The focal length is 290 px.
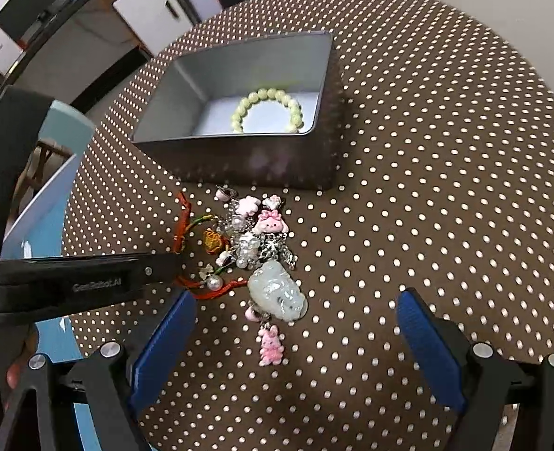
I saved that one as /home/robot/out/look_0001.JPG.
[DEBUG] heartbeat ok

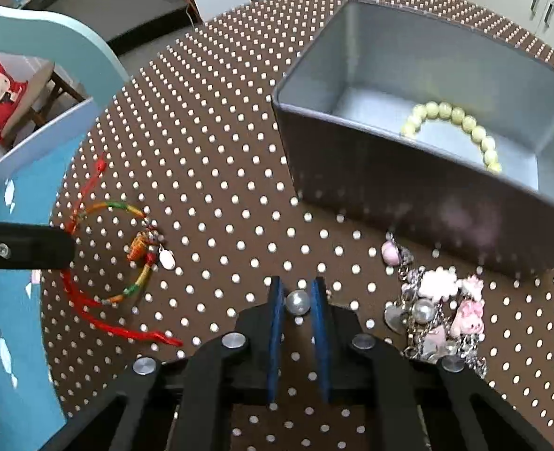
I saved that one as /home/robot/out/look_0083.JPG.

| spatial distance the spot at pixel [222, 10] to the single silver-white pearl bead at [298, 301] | 152.1 cm |
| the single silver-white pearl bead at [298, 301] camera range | 15.5 cm |
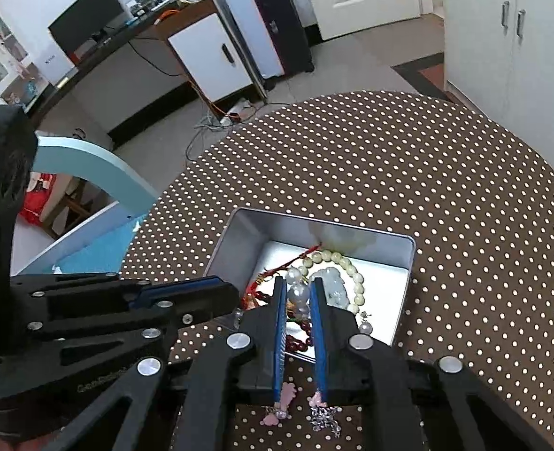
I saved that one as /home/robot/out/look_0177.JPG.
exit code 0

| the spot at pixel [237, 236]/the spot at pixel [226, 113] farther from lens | the spot at pixel [226, 113] |
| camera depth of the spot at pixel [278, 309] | 10.0 cm |
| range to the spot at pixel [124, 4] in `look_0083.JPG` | 133.3 cm |
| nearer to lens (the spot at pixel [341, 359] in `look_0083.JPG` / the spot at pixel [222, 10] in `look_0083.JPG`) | the spot at pixel [341, 359] in `look_0083.JPG` |
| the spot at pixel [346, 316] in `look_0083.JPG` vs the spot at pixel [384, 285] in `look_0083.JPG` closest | the spot at pixel [346, 316] in `look_0083.JPG` |
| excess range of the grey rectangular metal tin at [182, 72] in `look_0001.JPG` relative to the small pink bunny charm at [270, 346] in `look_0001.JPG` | 4.3 cm |
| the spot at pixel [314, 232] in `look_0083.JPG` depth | 17.5 cm |
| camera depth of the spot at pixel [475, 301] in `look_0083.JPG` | 13.7 cm |
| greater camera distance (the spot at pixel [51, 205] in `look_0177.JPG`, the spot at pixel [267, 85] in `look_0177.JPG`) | the spot at pixel [267, 85] in `look_0177.JPG` |
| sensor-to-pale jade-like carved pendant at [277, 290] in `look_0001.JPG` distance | 21.1 cm |
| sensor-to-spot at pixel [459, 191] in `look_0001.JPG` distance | 20.2 cm |
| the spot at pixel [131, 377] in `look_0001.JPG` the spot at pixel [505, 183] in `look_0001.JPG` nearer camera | the spot at pixel [131, 377] in `look_0001.JPG` |
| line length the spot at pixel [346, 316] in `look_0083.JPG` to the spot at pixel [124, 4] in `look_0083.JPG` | 222.3 cm |
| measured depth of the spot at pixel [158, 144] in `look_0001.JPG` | 21.3 cm |
